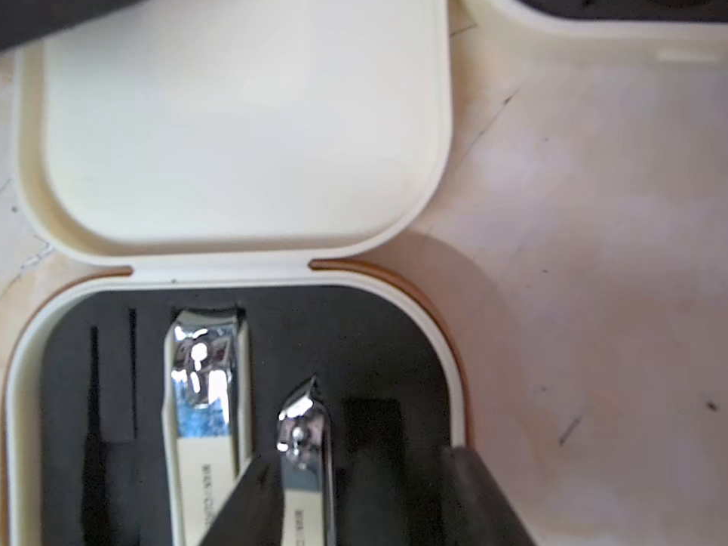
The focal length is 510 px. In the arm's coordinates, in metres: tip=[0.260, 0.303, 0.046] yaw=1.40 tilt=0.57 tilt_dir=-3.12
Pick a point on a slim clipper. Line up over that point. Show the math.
Slim clipper: at (305, 507)
Where the gripper would land: (367, 452)
Gap right in the picture ≈ -0.013 m
Gap up in the picture ≈ -0.010 m
Picture right, in the arm's axes = (cos(yaw), sin(yaw)) = (cos(1.40), sin(1.40)) = (0.170, 0.985)
Picture up, in the arm's axes = (-sin(yaw), cos(yaw)) = (-0.985, 0.170)
Move = gap right × picture right + gap up × picture up = -0.013 × (0.170, 0.985) + (-0.010) × (-0.985, 0.170) = (0.008, -0.015) m
Target = tip + move = (0.260, 0.303) + (0.008, -0.015) = (0.268, 0.288) m
Length of the move = √(0.008² + (-0.015)²) = 0.017 m
Lined up already (within 0.02 m)? 0.017 < 0.02, so yes
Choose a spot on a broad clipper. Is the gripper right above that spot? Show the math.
Broad clipper: at (203, 390)
Where the gripper would land: (367, 452)
Gap right in the picture ≈ -0.038 m
Gap up in the picture ≈ 0.014 m
Picture right, in the arm's axes = (cos(yaw), sin(yaw)) = (cos(1.40), sin(1.40)) = (0.170, 0.985)
Picture up, in the arm's axes = (-sin(yaw), cos(yaw)) = (-0.985, 0.170)
Move = gap right × picture right + gap up × picture up = -0.038 × (0.170, 0.985) + 0.014 × (-0.985, 0.170) = (-0.020, -0.035) m
Target = tip + move = (0.260, 0.303) + (-0.020, -0.035) = (0.240, 0.268) m
Length of the move = √((-0.020)² + (-0.035)²) = 0.040 m
Lined up (within 0.02 m)? 0.040 ≥ 0.02, so no
